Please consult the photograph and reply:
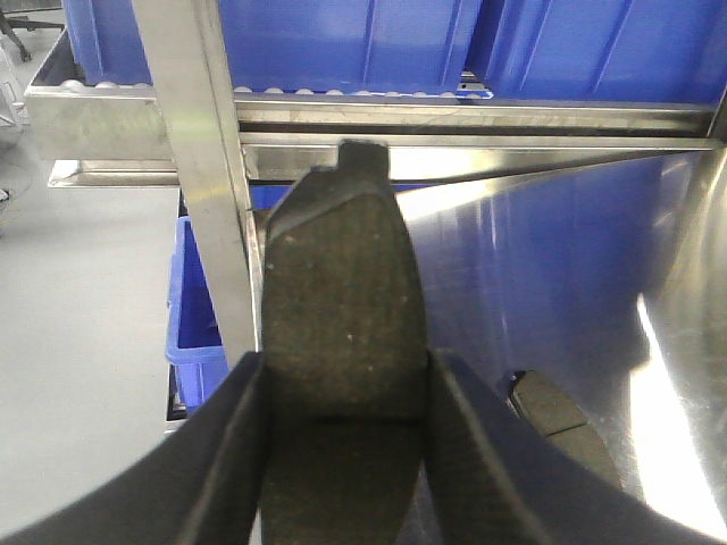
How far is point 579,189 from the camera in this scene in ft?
1.959

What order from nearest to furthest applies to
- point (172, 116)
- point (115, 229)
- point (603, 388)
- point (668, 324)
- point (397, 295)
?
point (397, 295), point (603, 388), point (668, 324), point (172, 116), point (115, 229)

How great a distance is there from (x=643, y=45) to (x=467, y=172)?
269 mm

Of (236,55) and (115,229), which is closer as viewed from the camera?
(236,55)

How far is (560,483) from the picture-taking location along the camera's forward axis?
71 mm

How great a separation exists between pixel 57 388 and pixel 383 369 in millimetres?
1545

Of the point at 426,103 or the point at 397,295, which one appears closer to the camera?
the point at 397,295

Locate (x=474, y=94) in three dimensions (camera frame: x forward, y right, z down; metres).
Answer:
(0.693, 0.153, -0.191)

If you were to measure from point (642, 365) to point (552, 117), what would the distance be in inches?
13.24

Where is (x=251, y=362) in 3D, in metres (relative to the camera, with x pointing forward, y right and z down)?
(0.113, -0.020, 0.023)

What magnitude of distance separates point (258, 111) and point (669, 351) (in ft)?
1.397

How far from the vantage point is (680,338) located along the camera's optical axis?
0.429m

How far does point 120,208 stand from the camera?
209.1 centimetres

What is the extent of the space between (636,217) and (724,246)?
78mm

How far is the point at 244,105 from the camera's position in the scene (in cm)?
56.9

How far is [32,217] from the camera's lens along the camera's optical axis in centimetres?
205.6

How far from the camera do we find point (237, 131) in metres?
0.531

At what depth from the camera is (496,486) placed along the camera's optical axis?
0.071m

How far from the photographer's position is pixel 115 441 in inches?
51.09

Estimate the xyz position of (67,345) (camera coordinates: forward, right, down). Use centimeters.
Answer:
(154.3, -77.3, 26.4)

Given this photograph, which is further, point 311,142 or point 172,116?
point 311,142

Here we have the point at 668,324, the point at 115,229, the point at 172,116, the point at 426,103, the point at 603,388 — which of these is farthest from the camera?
the point at 115,229

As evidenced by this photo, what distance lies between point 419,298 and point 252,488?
46 millimetres
